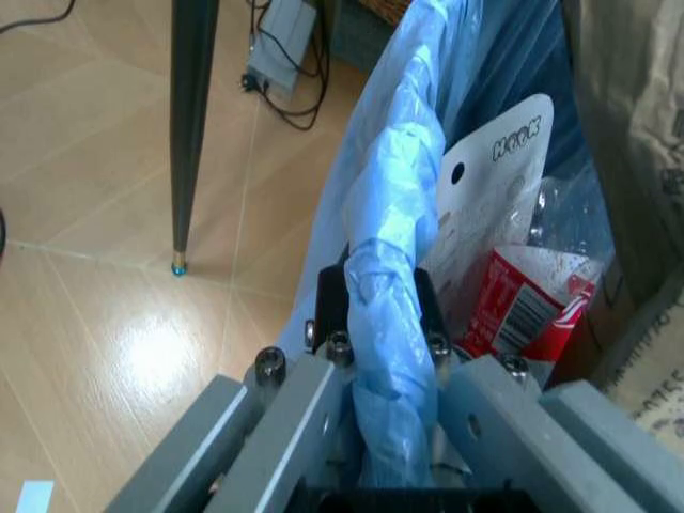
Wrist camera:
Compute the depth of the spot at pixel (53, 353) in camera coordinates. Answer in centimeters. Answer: 68.8 cm from the camera.
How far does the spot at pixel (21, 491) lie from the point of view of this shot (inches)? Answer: Roughly 24.6 in from the viewpoint.
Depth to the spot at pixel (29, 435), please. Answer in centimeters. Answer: It's 64.6 cm away.
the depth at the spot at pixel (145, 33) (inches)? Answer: It's roughly 36.0 in from the lens.
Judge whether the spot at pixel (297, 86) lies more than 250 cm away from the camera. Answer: No.
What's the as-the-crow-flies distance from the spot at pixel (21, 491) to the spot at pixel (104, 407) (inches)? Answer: Roughly 6.0 in in a straight line.
